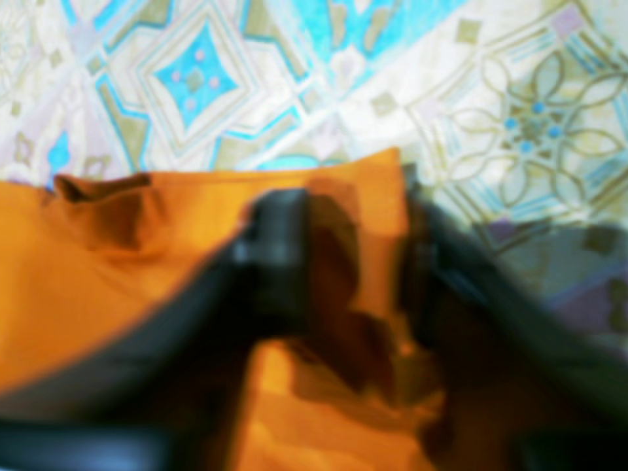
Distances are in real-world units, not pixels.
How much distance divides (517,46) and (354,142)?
0.055 meters

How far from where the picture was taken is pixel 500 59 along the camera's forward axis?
0.101 meters

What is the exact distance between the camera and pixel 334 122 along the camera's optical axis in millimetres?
120

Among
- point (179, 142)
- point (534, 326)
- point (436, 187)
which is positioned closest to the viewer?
point (534, 326)

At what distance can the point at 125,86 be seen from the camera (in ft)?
0.492

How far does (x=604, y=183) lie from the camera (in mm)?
94

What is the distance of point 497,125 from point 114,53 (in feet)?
0.487

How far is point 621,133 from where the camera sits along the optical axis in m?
0.092

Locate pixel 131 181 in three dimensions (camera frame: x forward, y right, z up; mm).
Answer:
(140, -67, 20)

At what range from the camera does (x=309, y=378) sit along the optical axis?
0.116 m

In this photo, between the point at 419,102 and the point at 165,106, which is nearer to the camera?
the point at 419,102

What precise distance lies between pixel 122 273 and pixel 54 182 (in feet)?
0.174

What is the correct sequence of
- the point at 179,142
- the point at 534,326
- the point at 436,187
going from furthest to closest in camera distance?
1. the point at 179,142
2. the point at 436,187
3. the point at 534,326

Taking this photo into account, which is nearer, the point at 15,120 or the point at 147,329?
the point at 147,329

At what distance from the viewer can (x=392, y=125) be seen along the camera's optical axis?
0.113 meters

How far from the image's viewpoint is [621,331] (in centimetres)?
9.3

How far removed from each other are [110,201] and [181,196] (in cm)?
2.6

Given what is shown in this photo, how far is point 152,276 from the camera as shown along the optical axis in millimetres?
134

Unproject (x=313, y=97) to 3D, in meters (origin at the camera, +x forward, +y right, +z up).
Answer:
(0.122, 0.000, 0.047)

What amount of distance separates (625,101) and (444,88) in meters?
0.049

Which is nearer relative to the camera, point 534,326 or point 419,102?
point 534,326

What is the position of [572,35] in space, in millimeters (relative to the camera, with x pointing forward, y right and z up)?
(95, 73, 57)
